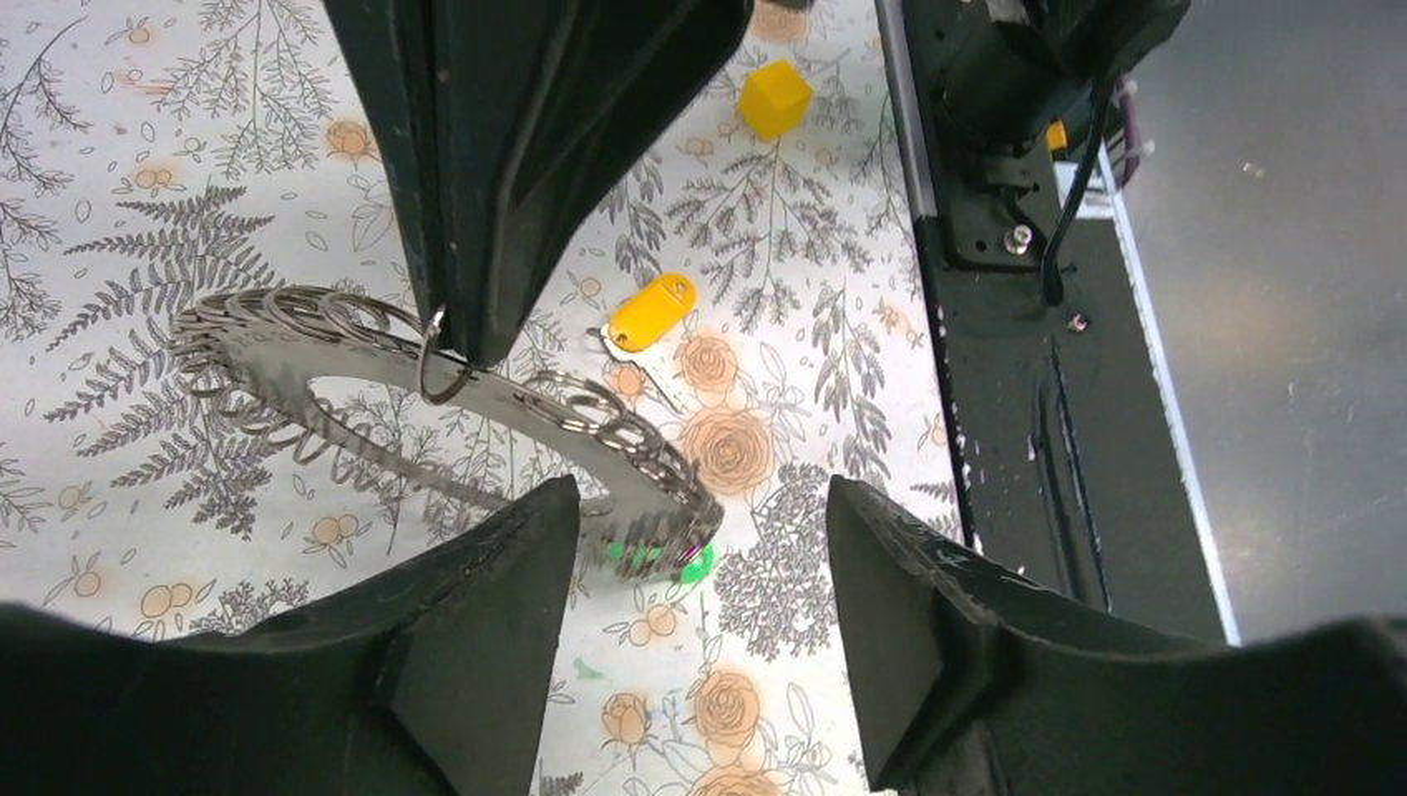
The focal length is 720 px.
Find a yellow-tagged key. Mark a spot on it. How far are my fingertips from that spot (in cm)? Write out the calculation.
Where the fingertips would meet: pixel (696, 495), depth ≈ 14.9 cm
Yellow-tagged key: pixel (647, 315), depth ≈ 32.6 cm
Forward = object depth − fingertip depth = 32.6 − 14.9 = 17.7 cm
Right of the fingertips ≈ -2.5 cm
Down from the fingertips ≈ -6.0 cm
Total distance = √(forward² + right² + down²) = √(17.7² + (-2.5)² + (-6.0)²) = 18.9 cm
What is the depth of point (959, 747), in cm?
6.9
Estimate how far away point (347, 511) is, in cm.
27.9
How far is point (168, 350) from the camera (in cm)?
28.6
